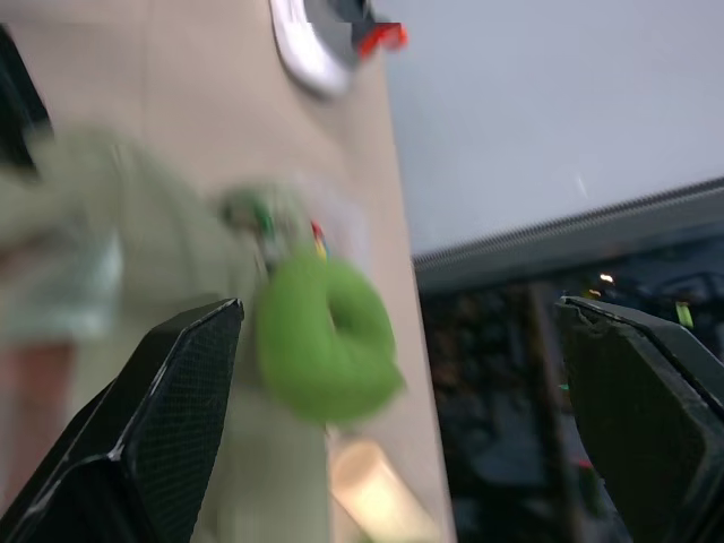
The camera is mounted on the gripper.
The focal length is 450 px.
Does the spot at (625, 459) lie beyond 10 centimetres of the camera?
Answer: No.
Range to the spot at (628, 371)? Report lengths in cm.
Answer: It's 7.3 centimetres away.
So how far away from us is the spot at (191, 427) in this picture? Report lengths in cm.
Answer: The camera is 7.5 centimetres from the spot at (191, 427).
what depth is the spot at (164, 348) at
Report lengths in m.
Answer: 0.071 metres from the camera.
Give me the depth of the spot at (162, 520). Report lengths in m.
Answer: It's roughly 0.064 metres from the lens.
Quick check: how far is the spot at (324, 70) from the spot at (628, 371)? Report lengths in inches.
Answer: Around 17.9 inches.
